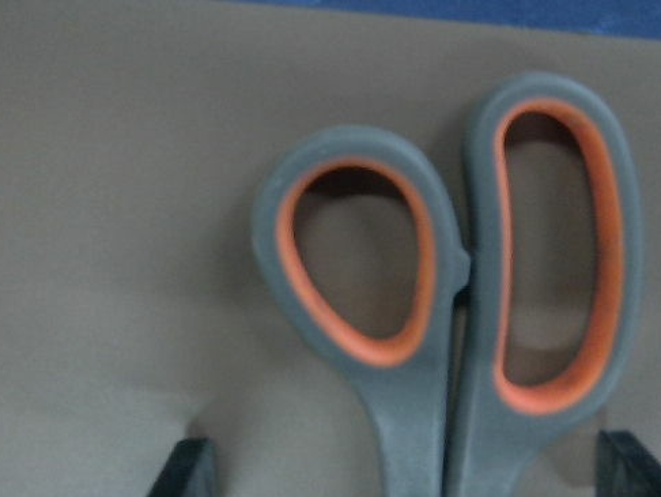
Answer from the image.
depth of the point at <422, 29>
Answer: Roughly 12.6 centimeters.
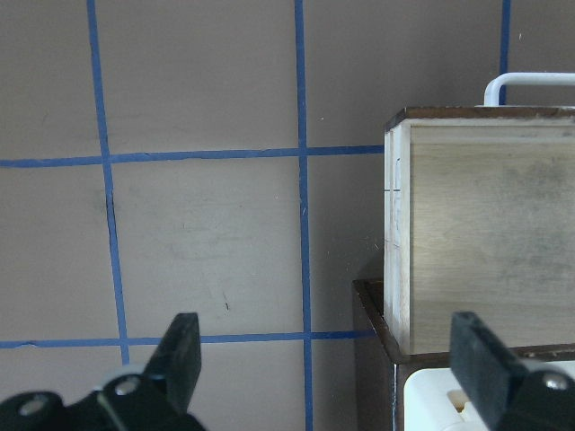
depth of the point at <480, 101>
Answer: Roughly 50.0 centimeters.
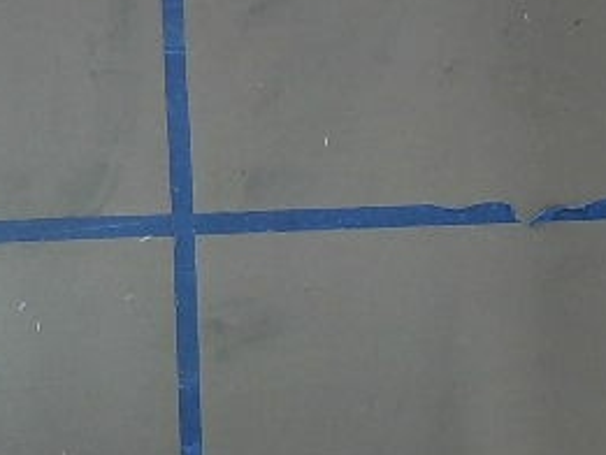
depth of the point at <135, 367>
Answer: Roughly 48.9 centimeters.
